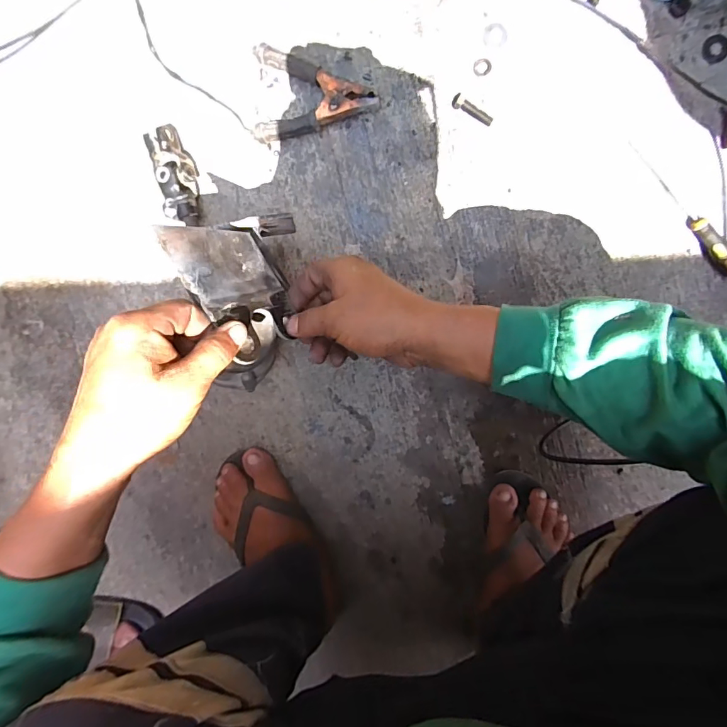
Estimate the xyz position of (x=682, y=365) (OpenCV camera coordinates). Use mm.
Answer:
(181, 0, 242)

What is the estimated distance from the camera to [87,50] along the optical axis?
0.50 m

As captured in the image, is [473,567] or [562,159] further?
[473,567]

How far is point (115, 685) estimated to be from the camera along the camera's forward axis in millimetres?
253

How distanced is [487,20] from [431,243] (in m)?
0.25

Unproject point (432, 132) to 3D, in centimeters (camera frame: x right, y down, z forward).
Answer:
(8.0, -26.4, 47.5)

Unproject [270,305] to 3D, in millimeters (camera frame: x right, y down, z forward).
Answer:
(-75, -51, 373)

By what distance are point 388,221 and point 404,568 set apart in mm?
452

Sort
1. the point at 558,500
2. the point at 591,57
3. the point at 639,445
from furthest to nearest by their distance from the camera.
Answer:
the point at 558,500
the point at 591,57
the point at 639,445

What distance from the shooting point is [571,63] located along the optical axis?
0.44 metres

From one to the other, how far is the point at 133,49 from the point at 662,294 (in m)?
0.68

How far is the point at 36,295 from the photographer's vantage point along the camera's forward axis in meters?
0.59

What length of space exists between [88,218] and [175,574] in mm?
488

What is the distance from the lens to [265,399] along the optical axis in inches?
22.92

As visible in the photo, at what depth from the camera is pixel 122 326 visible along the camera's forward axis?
284 millimetres

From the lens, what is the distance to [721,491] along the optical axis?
0.24 metres

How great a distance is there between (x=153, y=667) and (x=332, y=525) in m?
0.36

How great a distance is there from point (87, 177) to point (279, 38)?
0.942 feet

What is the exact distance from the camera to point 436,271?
515 millimetres

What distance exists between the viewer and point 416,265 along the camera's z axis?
1.691 ft

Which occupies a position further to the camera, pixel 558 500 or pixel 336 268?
pixel 558 500

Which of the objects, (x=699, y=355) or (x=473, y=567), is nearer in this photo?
(x=699, y=355)

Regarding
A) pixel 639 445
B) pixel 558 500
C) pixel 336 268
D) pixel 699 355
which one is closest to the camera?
pixel 699 355
